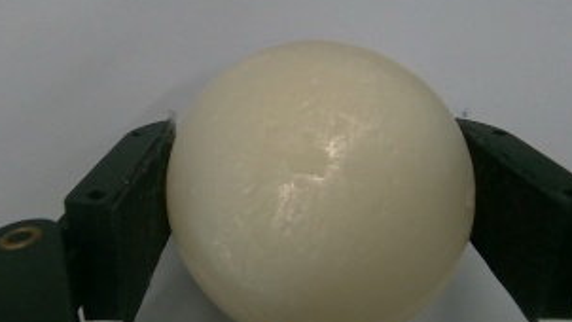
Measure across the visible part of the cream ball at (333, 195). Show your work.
Actual size ≈ 5.9 cm
Edge pixels: (167, 195), (472, 195)
Size in pixels = 472 - 167 = 305 px
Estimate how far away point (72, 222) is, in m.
0.065
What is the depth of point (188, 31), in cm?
13.7
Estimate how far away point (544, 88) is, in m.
0.133
